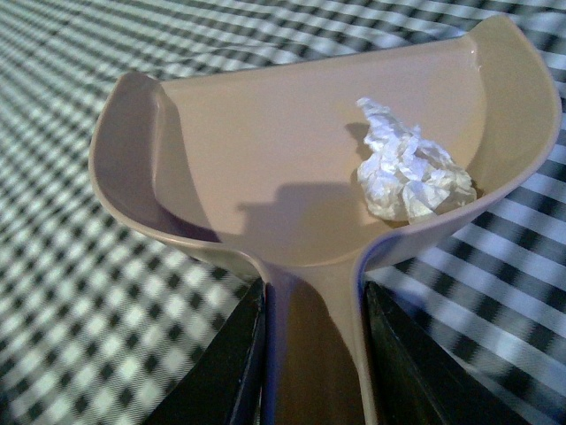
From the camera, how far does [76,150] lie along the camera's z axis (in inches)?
12.19

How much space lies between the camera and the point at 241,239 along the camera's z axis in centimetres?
17.1

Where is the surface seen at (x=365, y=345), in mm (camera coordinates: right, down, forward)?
(20, 30, 83)

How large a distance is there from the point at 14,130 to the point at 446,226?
427 millimetres

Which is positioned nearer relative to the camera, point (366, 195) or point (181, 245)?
point (181, 245)

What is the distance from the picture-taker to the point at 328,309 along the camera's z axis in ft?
0.305

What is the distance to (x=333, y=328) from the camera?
0.090 m

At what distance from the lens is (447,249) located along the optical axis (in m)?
0.175

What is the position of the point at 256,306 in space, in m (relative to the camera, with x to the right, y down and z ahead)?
(-0.007, 0.022, 0.088)

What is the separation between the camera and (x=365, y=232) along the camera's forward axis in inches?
6.13

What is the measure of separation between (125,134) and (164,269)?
83mm

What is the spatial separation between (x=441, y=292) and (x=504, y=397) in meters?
0.047

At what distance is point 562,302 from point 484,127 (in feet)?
0.273

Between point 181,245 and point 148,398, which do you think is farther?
point 148,398

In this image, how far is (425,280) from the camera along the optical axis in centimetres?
17.1

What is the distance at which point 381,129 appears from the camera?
158 millimetres
